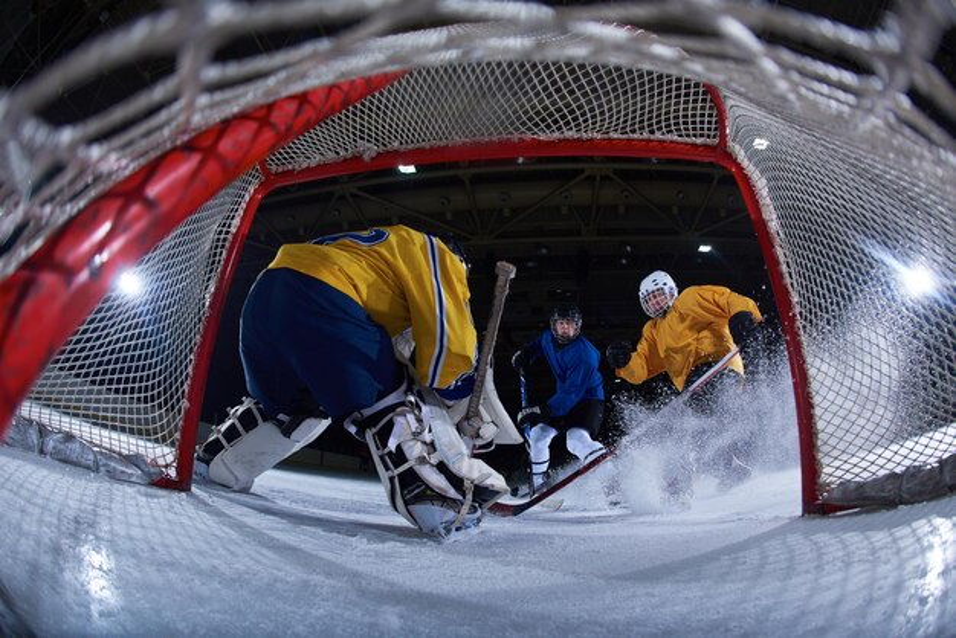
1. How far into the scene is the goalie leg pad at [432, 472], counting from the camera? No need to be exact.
311 cm
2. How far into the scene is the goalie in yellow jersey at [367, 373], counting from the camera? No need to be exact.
317 cm
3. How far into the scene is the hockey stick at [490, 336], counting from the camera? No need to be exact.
372 cm
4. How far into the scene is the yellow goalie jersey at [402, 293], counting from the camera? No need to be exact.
334 cm
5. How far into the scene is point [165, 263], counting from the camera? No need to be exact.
382 cm
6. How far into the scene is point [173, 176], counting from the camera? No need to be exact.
185 cm
